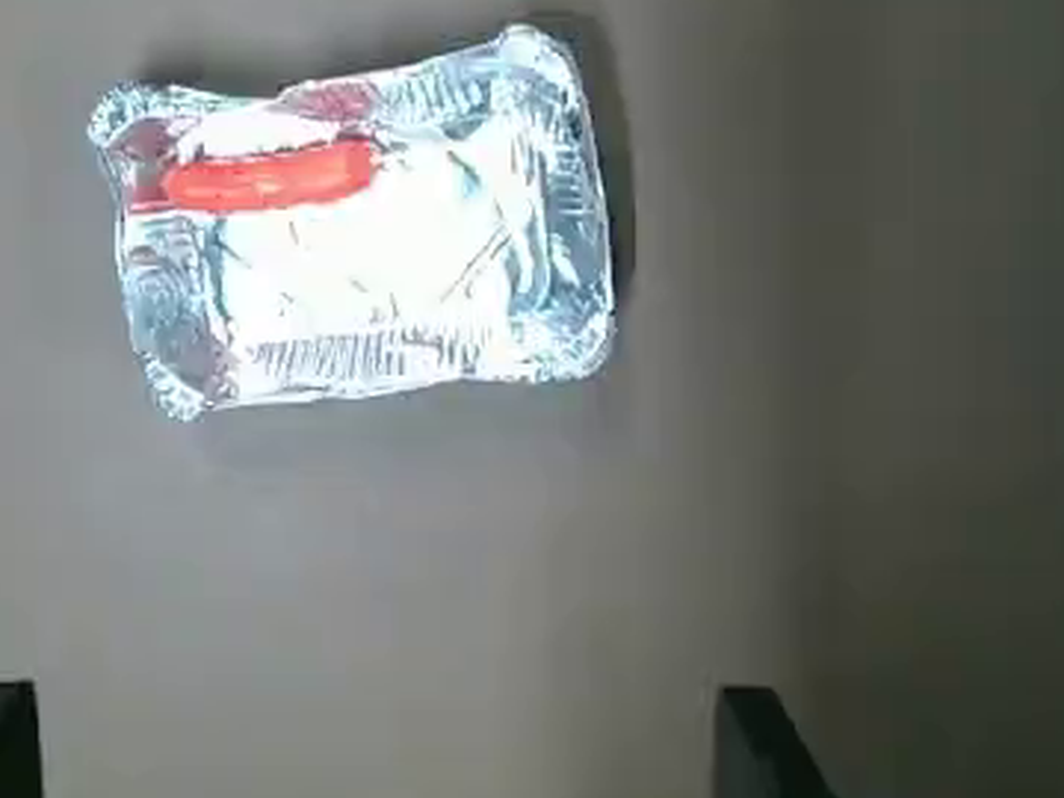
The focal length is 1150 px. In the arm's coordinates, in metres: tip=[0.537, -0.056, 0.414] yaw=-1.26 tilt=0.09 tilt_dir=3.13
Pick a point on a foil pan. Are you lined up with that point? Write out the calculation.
Foil pan: at (391, 229)
Going straight down, the gripper lands at: (467, 262)
Offset right in the picture: about -0.035 m
Offset up in the picture: about 0.014 m
Picture right, in the arm's axes = (cos(yaw), sin(yaw)) = (cos(-1.26), sin(-1.26)) = (0.306, -0.952)
Picture up, in the arm's axes = (-sin(yaw), cos(yaw)) = (0.952, 0.306)
Move = offset right * picture right + offset up * picture up = -0.035 * (0.306, -0.952) + 0.014 * (0.952, 0.306) = (0.003, 0.038) m
Target = tip + move = (0.537, -0.056) + (0.003, 0.038) = (0.540, -0.018) m
Length of the move = sqrt(0.003^2 + 0.038^2) = 0.038 m
Lined up (within 0.02 m)? 0.038 >= 0.02, so no
